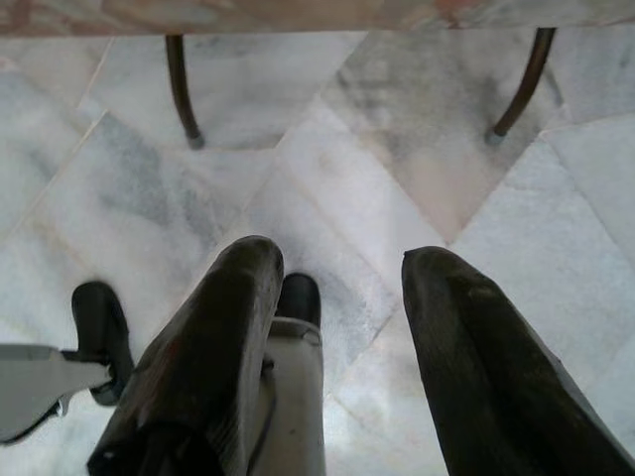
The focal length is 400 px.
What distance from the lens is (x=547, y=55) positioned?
19.31 inches

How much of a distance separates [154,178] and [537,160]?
612mm

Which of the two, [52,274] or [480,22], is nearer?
[480,22]

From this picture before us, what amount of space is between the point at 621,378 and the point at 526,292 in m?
0.211

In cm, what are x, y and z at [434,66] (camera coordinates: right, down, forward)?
(19.3, -26.3, 64.0)

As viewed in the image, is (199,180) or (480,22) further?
(199,180)

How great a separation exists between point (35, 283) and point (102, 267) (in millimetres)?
112

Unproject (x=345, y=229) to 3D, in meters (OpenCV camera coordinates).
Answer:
(0.052, -0.003, 0.641)

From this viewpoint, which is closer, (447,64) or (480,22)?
(480,22)

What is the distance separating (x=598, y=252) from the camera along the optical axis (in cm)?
64.1

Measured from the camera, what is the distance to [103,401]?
0.600 m

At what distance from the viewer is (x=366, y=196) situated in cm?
64.1

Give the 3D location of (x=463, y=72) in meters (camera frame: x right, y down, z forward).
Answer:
(0.241, -0.253, 0.638)

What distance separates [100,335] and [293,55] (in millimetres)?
520

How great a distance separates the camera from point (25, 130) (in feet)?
2.114

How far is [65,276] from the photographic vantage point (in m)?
0.645

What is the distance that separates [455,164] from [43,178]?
25.96 inches

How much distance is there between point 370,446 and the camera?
0.643 meters

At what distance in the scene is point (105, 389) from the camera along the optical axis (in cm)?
58.8

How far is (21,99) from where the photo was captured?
0.644 metres

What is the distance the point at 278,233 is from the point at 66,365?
0.328 metres
